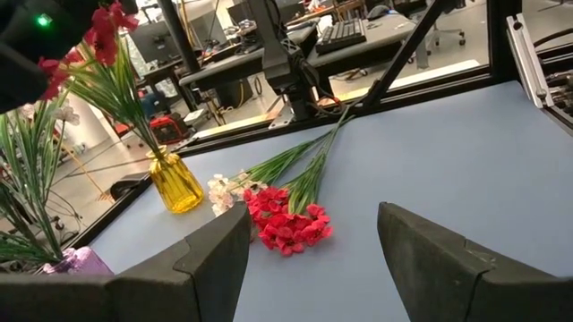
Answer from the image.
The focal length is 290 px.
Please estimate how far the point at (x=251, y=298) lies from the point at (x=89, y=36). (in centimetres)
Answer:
32.9
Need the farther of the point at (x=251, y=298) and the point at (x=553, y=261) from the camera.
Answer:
point at (x=251, y=298)
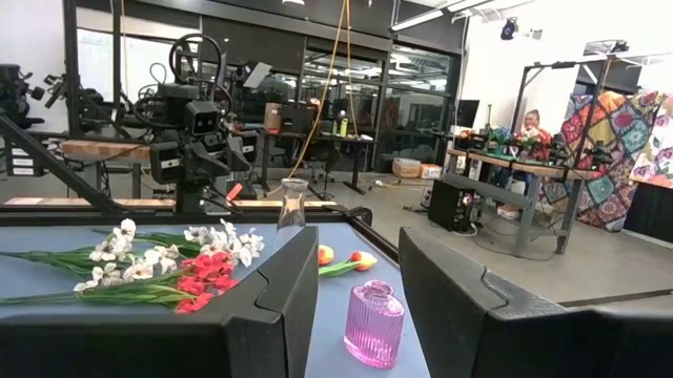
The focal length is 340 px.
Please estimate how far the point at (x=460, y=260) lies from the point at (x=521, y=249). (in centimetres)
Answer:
354.2
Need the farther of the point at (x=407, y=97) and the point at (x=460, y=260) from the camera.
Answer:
point at (x=407, y=97)
